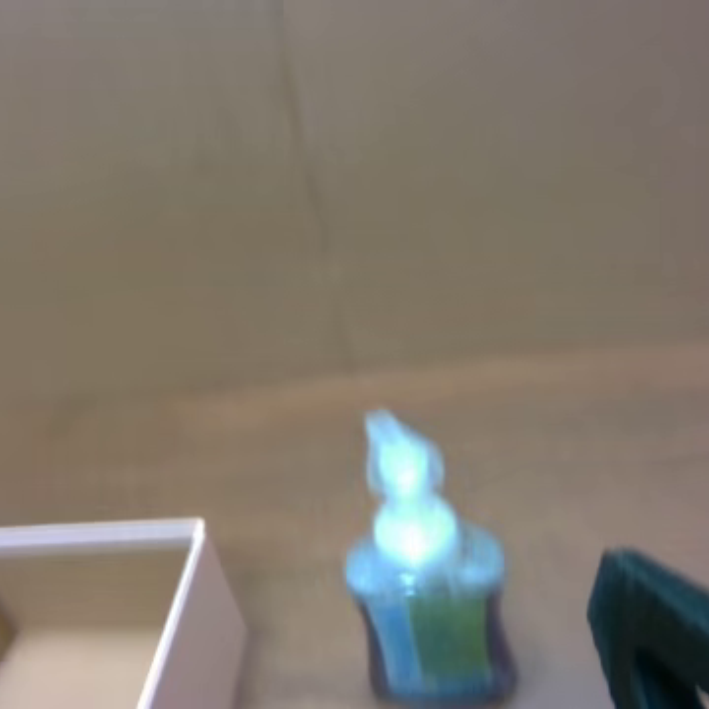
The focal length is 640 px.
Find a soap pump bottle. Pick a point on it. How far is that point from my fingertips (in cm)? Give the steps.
Where the fingertips would meet: at (276, 586), depth ≈ 9.5 cm
Soap pump bottle: at (426, 570), depth ≈ 30.9 cm
Forward = object depth - fingertip depth = 30.9 - 9.5 = 21.4 cm
Right of the fingertips ≈ 7.2 cm
Down from the fingertips ≈ 7.1 cm
Total distance = √(forward² + right² + down²) = √(21.4² + 7.2² + 7.1²) = 23.7 cm
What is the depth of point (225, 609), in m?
0.390
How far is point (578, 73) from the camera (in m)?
0.506
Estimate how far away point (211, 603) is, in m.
0.367
